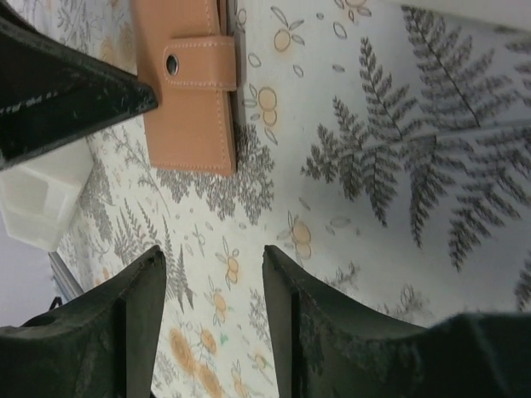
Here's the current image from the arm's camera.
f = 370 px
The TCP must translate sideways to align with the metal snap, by 0.8 inches to the left.
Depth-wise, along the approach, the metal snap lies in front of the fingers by 3.3 inches.
